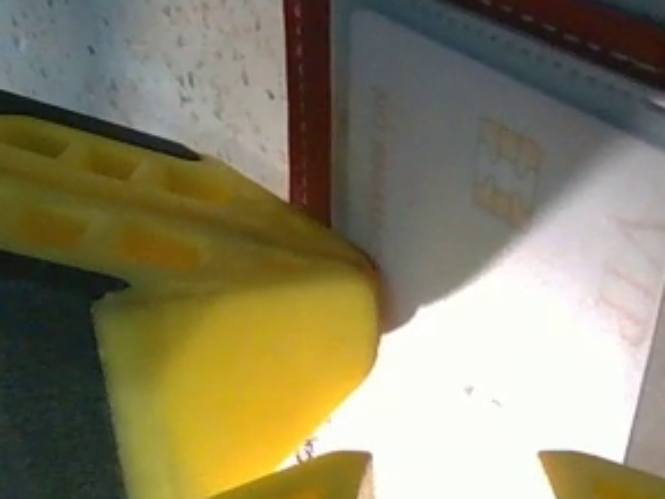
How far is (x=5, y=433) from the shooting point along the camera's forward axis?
96 millimetres

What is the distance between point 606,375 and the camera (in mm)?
96

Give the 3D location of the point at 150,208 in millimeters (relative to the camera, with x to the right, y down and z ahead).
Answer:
(-23, -6, 119)

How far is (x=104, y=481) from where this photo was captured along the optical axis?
0.098 meters

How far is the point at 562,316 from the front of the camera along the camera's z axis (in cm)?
9.8

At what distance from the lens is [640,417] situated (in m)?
0.093

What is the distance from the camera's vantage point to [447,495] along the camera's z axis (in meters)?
0.139

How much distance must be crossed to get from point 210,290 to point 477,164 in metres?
0.033

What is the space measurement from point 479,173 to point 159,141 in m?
0.059

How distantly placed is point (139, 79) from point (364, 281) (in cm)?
8.3

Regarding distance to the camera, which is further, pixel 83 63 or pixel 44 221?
pixel 83 63

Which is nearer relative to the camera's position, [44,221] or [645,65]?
[645,65]

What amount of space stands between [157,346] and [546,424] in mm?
47

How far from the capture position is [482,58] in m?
0.094

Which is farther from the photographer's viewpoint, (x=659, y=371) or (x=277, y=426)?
(x=277, y=426)

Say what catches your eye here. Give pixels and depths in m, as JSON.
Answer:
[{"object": "pale card", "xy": [507, 224], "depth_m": 0.100}]

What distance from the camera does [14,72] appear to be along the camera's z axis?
241mm

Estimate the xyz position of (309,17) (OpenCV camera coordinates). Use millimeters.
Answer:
(-3, -31, 118)
